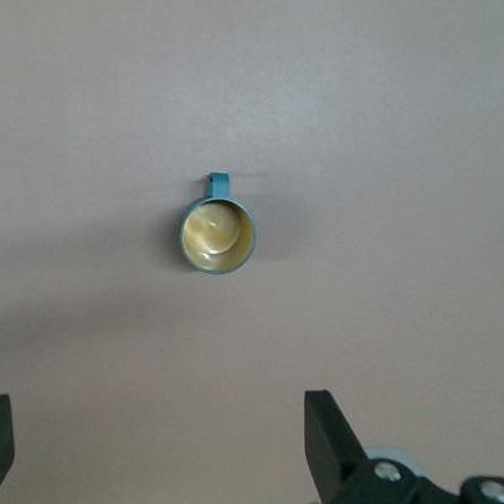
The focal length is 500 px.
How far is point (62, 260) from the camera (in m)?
0.620
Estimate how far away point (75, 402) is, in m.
0.640
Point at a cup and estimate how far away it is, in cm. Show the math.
Position in the image: (218, 232)
Edges: (181, 245), (245, 209)
Size in the image = √((245 − 181)² + (245 − 209)²) = 73 px
Physical size ≈ 8.7 cm
Distance from the camera = focal length × physical size / size in the image = 500 × 8.7 / 73 = 59.6 cm
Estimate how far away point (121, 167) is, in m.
0.609
